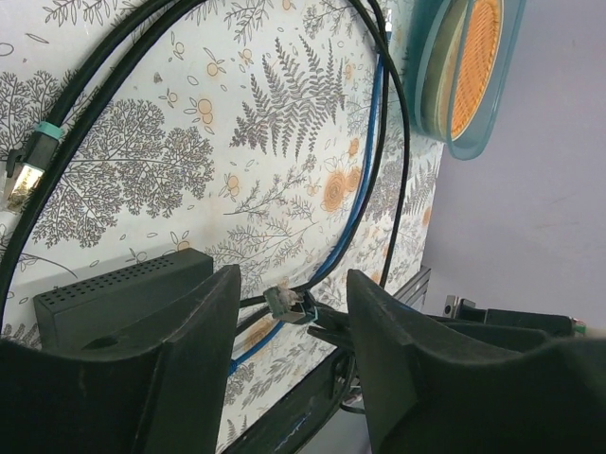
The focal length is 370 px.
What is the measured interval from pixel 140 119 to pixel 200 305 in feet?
0.494

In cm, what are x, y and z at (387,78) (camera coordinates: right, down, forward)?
(10.3, -17.0, 41.4)

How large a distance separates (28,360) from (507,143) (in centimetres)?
75.0

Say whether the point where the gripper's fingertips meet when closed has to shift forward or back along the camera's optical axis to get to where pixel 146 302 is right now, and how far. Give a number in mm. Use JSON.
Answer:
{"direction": "forward", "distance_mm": 66}

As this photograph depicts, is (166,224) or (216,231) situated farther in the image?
(216,231)

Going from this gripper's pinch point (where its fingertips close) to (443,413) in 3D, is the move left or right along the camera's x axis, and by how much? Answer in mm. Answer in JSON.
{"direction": "right", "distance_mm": 24}

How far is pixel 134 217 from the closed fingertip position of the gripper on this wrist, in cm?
12.3

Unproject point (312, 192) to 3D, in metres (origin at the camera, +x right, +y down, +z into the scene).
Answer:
(0.017, -0.038, 0.371)

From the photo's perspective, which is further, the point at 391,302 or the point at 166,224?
the point at 166,224

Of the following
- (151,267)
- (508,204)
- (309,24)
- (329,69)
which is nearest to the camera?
(151,267)

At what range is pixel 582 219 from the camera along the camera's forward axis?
24.17 inches

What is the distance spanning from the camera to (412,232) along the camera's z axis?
2.170ft

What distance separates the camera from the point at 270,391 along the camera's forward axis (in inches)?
16.04

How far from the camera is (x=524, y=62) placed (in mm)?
602

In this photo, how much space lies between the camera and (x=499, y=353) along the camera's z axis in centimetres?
7.1

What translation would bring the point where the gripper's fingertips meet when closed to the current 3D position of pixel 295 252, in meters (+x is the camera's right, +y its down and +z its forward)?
(0.002, 0.004, 0.226)

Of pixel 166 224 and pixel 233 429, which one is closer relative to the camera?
pixel 166 224

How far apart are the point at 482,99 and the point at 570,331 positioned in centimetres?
51.4

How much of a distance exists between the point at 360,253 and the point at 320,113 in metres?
0.219

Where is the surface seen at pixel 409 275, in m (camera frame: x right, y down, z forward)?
(0.220, 0.087, 0.717)

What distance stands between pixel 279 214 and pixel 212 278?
0.212 metres

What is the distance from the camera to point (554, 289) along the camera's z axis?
2.194ft

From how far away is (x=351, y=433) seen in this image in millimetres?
690

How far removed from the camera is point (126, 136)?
0.676 feet

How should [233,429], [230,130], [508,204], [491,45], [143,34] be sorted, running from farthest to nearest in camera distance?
[508,204], [491,45], [233,429], [230,130], [143,34]

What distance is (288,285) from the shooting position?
379 mm

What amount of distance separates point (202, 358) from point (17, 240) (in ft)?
0.456
